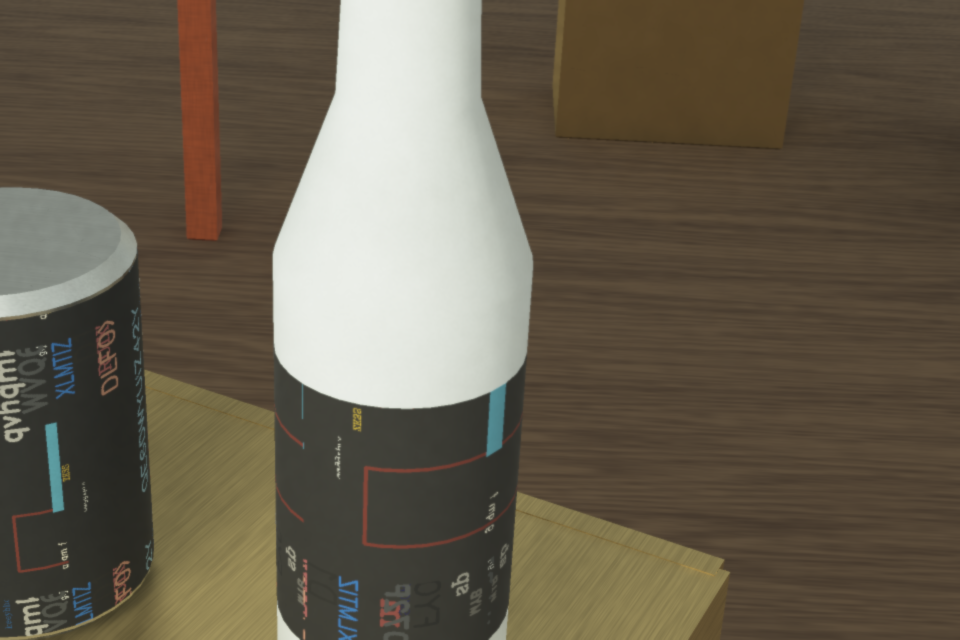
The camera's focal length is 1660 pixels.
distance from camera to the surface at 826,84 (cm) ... 335.1
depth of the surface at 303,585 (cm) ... 40.3
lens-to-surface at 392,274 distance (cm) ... 35.6
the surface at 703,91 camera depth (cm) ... 298.3
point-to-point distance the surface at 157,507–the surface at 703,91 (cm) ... 255.2
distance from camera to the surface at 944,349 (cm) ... 240.5
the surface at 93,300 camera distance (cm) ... 42.7
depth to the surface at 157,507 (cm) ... 52.6
